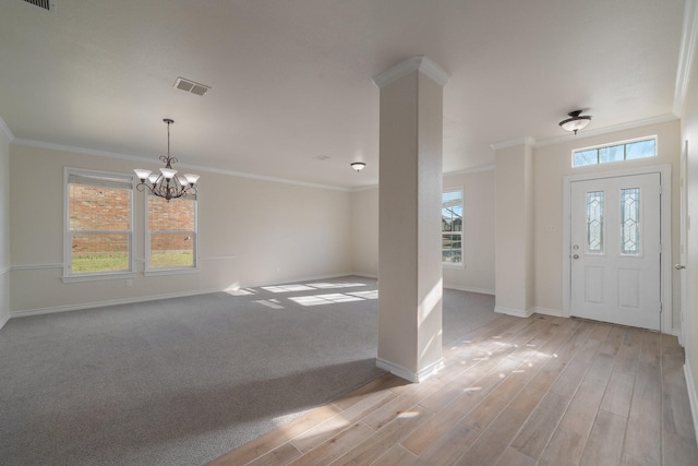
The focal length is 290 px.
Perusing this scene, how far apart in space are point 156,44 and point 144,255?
14.8 ft

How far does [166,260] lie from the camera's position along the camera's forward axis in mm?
5891

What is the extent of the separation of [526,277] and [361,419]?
3.66 metres

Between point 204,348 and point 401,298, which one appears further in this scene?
point 204,348

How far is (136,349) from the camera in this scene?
3.30 m

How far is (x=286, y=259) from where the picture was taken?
308 inches

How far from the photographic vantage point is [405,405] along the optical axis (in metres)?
2.18

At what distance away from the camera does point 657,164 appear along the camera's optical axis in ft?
12.4

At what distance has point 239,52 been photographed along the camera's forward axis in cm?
239

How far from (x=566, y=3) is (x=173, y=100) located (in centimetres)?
360

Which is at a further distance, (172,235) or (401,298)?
(172,235)

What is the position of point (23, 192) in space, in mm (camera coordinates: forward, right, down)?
(4555, -5062, -627)

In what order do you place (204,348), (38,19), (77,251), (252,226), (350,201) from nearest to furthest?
(38,19), (204,348), (77,251), (252,226), (350,201)

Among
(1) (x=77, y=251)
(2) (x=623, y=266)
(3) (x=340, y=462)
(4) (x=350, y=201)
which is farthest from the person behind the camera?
(4) (x=350, y=201)

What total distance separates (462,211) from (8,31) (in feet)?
23.3

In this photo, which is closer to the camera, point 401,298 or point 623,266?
point 401,298

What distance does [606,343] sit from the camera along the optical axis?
3400 mm

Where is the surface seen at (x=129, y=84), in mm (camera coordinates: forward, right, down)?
(2879, -2160, -1458)

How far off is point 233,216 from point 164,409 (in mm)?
5129

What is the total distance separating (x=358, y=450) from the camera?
1741 mm

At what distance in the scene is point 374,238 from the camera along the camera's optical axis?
28.6 feet

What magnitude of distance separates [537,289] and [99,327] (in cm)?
650

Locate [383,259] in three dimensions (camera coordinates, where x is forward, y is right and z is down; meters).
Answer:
(2.74, 0.32, 0.24)
